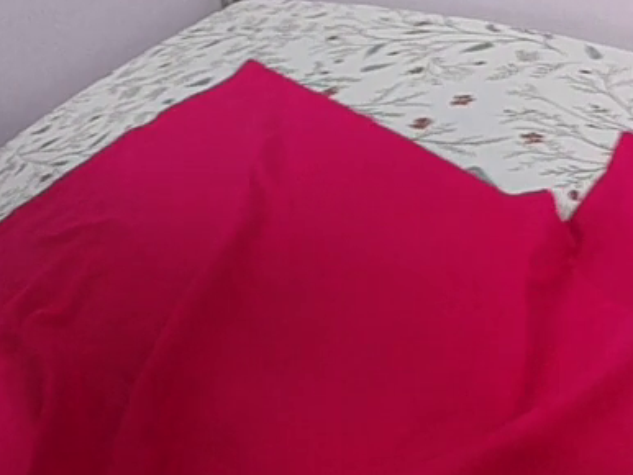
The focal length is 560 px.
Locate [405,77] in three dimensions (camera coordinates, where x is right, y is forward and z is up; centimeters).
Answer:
(6.9, 43.3, 12.9)

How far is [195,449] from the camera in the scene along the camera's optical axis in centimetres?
23.0

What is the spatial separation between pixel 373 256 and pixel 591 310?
0.372 feet

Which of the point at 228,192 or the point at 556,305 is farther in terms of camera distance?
the point at 228,192

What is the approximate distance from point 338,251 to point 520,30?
302mm

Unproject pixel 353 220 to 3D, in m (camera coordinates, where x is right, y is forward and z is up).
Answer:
(0.021, 0.313, 0.010)

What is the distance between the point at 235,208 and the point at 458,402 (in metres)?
0.198

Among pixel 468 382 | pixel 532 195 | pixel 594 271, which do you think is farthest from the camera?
pixel 532 195

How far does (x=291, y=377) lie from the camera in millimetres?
245

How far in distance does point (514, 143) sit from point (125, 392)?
26.7cm

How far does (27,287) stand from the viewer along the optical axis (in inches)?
14.28

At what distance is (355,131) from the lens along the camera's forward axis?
0.385 meters

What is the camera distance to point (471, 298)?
0.814 feet

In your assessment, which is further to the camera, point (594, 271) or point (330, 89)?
point (330, 89)

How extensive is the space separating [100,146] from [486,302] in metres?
0.398

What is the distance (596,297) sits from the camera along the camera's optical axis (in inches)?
8.91

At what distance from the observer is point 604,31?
1.368 feet

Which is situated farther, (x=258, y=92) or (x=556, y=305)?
(x=258, y=92)

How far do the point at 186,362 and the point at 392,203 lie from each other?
0.142 m

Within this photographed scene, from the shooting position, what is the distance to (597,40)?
0.427m

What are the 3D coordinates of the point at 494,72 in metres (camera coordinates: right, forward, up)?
(0.135, 0.405, 0.129)

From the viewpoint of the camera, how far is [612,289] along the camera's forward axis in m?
0.227

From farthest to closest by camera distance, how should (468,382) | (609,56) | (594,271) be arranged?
1. (609,56)
2. (594,271)
3. (468,382)
